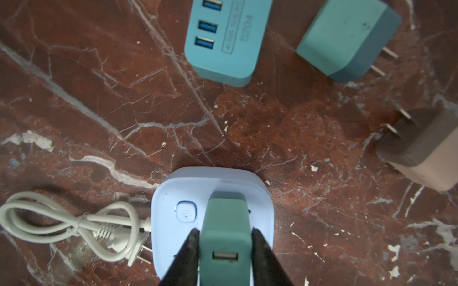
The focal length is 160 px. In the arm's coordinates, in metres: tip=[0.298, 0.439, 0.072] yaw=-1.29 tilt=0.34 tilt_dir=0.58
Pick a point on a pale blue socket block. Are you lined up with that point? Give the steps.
Pale blue socket block: at (164, 223)
Where the gripper would land: (221, 236)
Offset right in the picture ≈ -0.049 m
Offset up in the picture ≈ -0.014 m, ignoring height (the point only appears above the landing spot because of the viewpoint)
Picture right, in the arm's axes = (cos(yaw), sin(yaw)) = (cos(-1.29), sin(-1.29)) = (0.277, -0.961)
Picture up, in the arm's axes = (-sin(yaw), cos(yaw)) = (0.961, 0.277)
Move = offset right × picture right + offset up × picture up = -0.049 × (0.277, -0.961) + (-0.014) × (0.961, 0.277) = (-0.027, 0.043) m
New position = tip + move = (0.298, 0.439) + (-0.027, 0.043) = (0.271, 0.482) m
Distance to move = √((-0.027)² + 0.043²) = 0.051 m
Lined up (within 0.02 m)? 0.051 ≥ 0.02, so no
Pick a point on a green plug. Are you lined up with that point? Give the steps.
Green plug: at (225, 217)
Where the gripper would land: (221, 236)
Offset right in the picture ≈ 0.003 m
Offset up in the picture ≈ 0.013 m
Picture right, in the arm's axes = (cos(yaw), sin(yaw)) = (cos(-1.29), sin(-1.29)) = (0.277, -0.961)
Picture up, in the arm's axes = (-sin(yaw), cos(yaw)) = (0.961, 0.277)
Move = offset right × picture right + offset up × picture up = 0.003 × (0.277, -0.961) + 0.013 × (0.961, 0.277) = (0.013, 0.001) m
New position = tip + move = (0.298, 0.439) + (0.013, 0.001) = (0.311, 0.440) m
Distance to move = √(0.013² + 0.001²) = 0.013 m
Lined up (within 0.02 m)? 0.013 < 0.02, so yes
